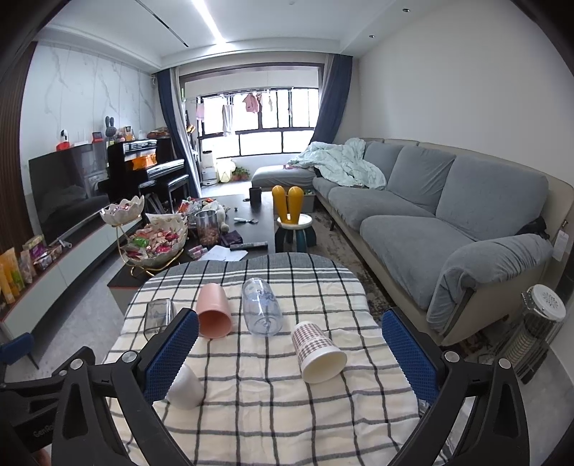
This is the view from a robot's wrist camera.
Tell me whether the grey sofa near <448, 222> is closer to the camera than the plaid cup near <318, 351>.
no
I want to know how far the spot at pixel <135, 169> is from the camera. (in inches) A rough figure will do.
77in
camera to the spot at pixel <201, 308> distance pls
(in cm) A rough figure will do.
37cm
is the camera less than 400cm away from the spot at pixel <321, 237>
yes
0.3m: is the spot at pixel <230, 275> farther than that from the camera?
yes
